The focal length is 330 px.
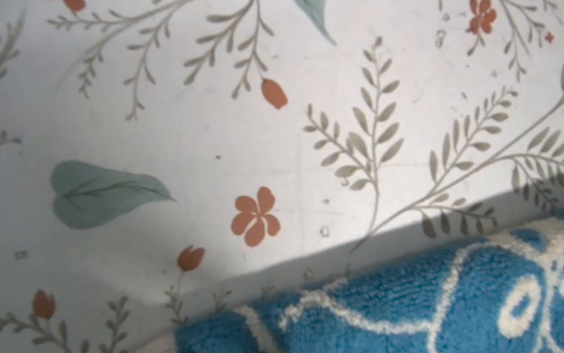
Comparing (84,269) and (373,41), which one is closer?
(84,269)

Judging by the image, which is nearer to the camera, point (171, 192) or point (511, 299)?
point (171, 192)

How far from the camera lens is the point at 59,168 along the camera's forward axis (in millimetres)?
84

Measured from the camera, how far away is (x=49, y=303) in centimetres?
8.3

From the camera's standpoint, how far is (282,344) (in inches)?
3.76

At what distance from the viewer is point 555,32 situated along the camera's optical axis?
144 mm

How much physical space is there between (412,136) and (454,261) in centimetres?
4.1

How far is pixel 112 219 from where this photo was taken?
0.09m

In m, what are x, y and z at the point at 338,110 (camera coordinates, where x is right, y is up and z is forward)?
(0.018, 0.020, 0.113)

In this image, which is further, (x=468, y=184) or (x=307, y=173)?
(x=468, y=184)

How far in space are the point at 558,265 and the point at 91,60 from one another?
0.534 ft

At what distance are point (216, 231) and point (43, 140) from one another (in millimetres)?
54

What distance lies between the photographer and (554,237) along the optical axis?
126 millimetres

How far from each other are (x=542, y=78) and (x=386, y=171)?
7.6 centimetres

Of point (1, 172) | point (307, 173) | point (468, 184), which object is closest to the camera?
point (1, 172)

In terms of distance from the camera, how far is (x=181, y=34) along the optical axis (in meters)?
0.10

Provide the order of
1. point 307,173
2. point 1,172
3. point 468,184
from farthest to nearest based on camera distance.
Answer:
point 468,184
point 307,173
point 1,172

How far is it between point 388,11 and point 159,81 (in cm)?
8.0

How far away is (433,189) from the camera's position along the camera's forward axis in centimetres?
12.7

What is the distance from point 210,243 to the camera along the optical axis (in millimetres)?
99

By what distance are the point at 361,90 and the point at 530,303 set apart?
0.09m

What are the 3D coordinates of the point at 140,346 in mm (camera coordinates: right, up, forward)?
(-43, -47, 92)

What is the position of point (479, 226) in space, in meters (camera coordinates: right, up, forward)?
(0.073, -0.018, 0.134)
